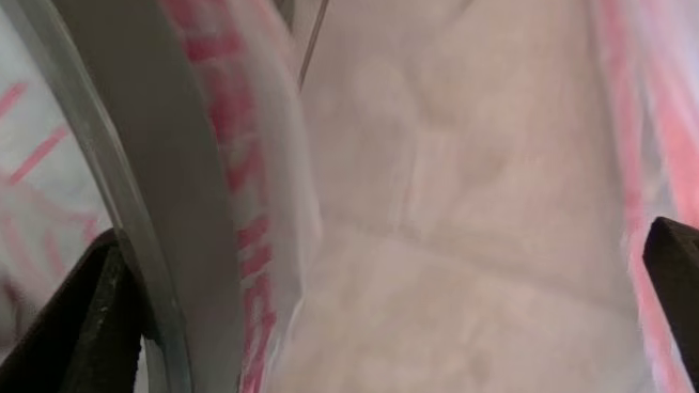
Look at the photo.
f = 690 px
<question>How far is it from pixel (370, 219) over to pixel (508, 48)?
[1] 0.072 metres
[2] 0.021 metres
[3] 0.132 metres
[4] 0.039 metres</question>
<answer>3</answer>
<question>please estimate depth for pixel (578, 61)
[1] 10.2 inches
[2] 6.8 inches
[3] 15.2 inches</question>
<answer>3</answer>
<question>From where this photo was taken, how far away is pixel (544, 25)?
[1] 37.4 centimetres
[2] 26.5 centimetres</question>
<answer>1</answer>
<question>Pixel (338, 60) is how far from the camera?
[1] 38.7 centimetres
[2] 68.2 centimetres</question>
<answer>1</answer>
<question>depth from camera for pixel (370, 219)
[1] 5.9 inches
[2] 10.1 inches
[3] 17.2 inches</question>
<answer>3</answer>
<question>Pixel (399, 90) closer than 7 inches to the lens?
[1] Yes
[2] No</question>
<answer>2</answer>
